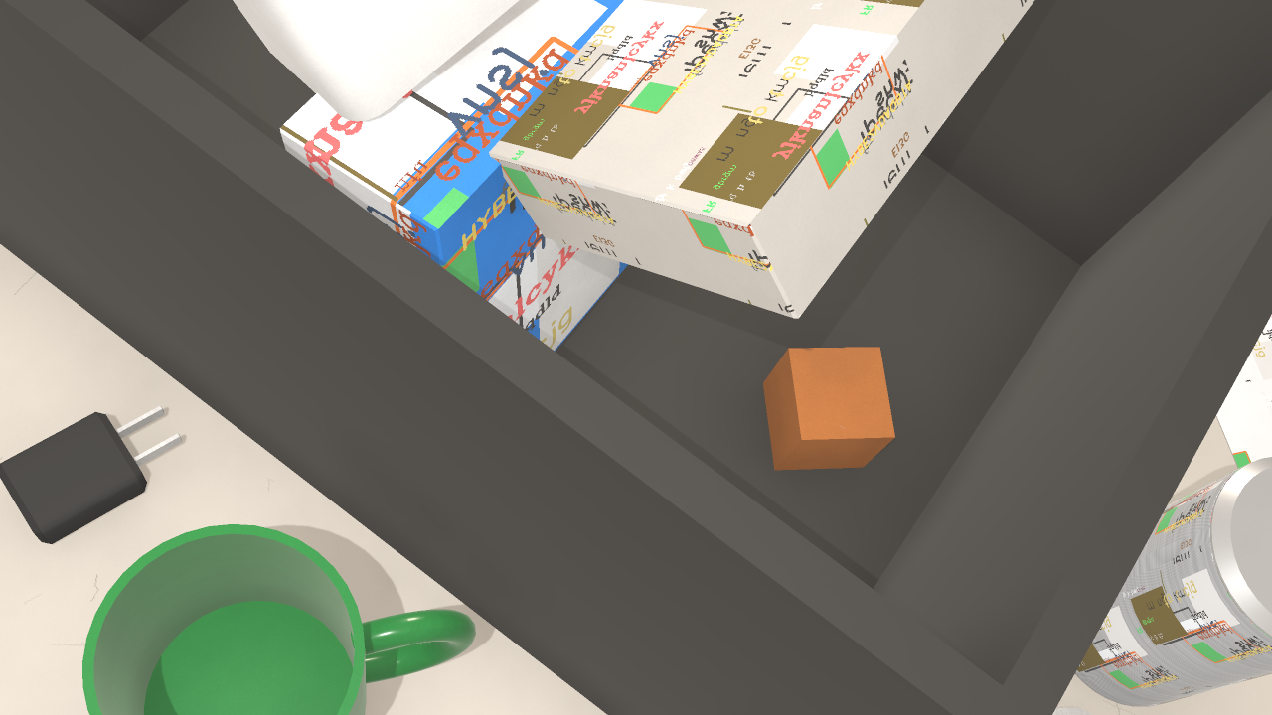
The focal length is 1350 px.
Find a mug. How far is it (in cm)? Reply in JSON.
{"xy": [249, 633], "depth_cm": 47.9}
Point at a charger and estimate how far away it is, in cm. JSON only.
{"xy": [79, 475], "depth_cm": 47.5}
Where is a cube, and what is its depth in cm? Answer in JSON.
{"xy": [828, 408], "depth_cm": 51.3}
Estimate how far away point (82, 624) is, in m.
0.474
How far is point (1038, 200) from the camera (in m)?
0.589
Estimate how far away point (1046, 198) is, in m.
0.585
